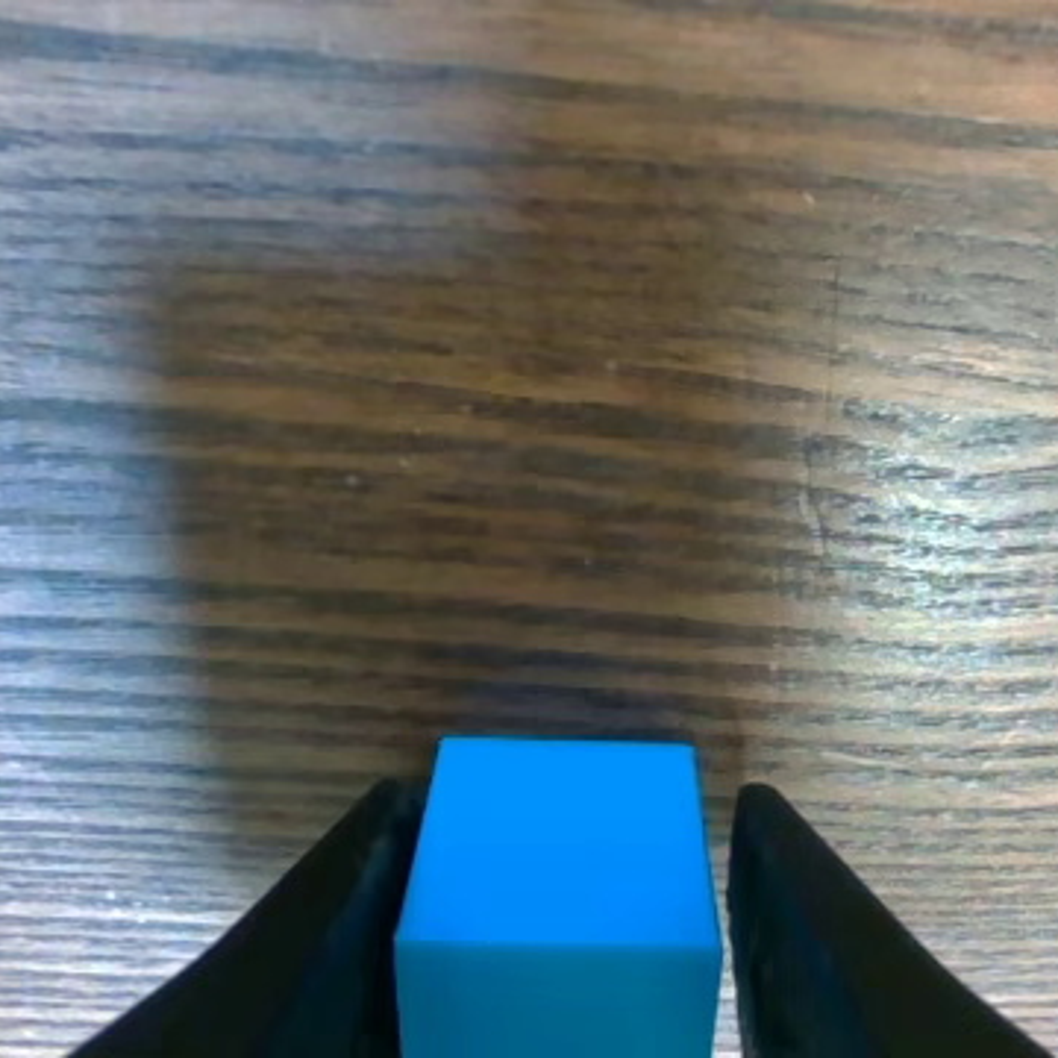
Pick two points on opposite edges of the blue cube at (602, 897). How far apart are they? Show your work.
Actual span ≈ 2.4 cm
Edges: (407, 897), (712, 897)
Span in the image = 712 - 407 = 305 px
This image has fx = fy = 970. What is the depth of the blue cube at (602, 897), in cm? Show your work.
Distance = focal length × actual span / span in the image = 970 × 2.4 / 305 = 7.6 cm
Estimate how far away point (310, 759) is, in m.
0.099
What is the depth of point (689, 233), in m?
0.078
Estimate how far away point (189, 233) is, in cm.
7.8
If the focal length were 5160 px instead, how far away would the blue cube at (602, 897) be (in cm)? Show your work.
Distance = focal length × actual span / span in the image = 5160 × 2.4 / 305 = 40.6 cm
